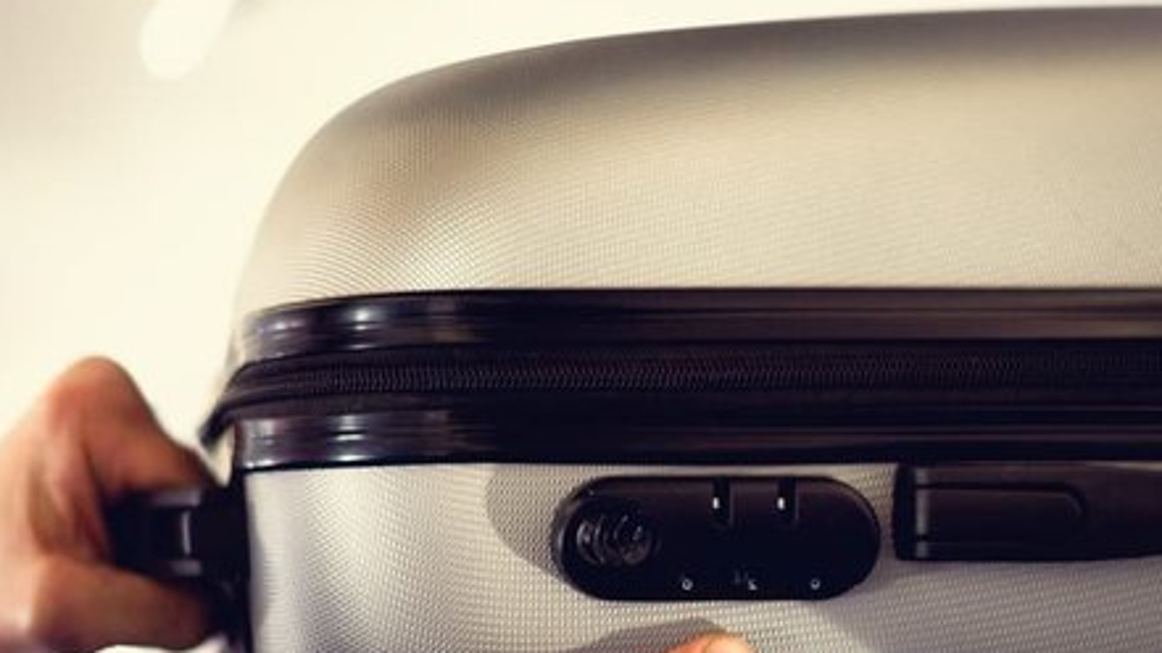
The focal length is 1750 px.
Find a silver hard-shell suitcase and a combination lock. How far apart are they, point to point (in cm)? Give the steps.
Silver hard-shell suitcase: at (828, 388), depth: about 45.1 cm
Combination lock: at (715, 538), depth: about 45.0 cm
Gap across the image: about 4.9 cm
Depth gap = 45.1 - 45.0 = 0.1 cm
Straight-line distance = sqrt(gap across the image^2 + depth gap^2) = sqrt(4.9^2 + 0.1^2) = 4.9 cm
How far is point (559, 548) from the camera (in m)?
0.45
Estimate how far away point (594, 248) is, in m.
0.45
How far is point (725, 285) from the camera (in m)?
0.45
